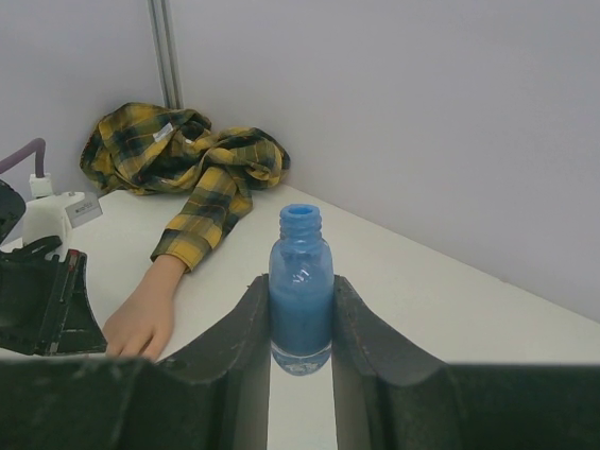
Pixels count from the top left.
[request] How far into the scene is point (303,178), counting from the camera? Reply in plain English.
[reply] Seen from the camera, point (303,178) lies at a depth of 824 millimetres.
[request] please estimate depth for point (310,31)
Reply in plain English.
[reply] The distance from the camera to point (310,31) is 656 millimetres.
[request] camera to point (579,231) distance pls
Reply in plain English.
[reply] The z-distance from the camera to point (579,231) is 552 millimetres.
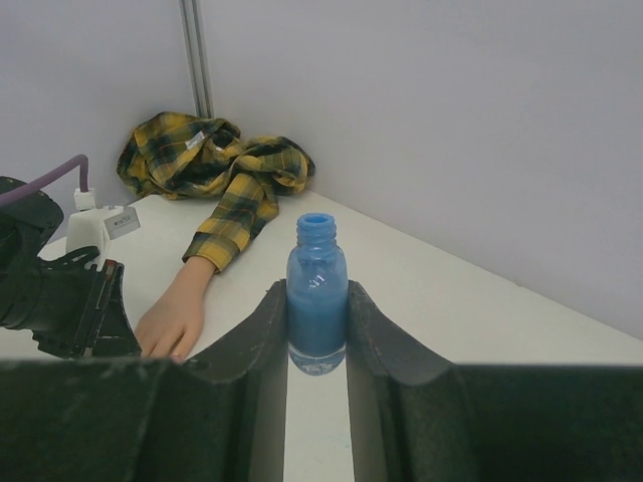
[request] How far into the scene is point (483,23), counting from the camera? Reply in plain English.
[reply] Seen from the camera, point (483,23) lies at a depth of 496 millimetres.
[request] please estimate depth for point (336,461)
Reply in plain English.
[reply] The distance from the camera to point (336,461) is 432 millimetres.
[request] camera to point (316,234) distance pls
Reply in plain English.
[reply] The z-distance from the camera to point (316,234) is 120 millimetres.
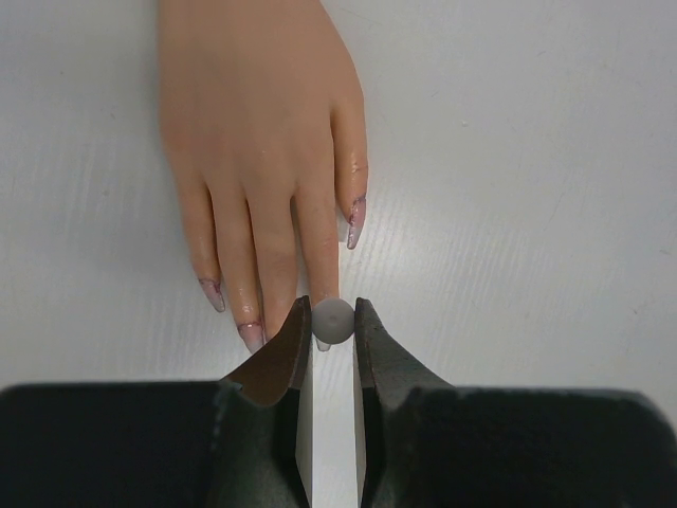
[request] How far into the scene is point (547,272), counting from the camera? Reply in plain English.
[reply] Seen from the camera, point (547,272) lies at a depth of 245 millimetres.
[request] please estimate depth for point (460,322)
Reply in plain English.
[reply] The distance from the camera to point (460,322) is 236 millimetres.
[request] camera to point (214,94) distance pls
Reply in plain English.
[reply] The z-distance from the camera to point (214,94) is 152 millimetres.
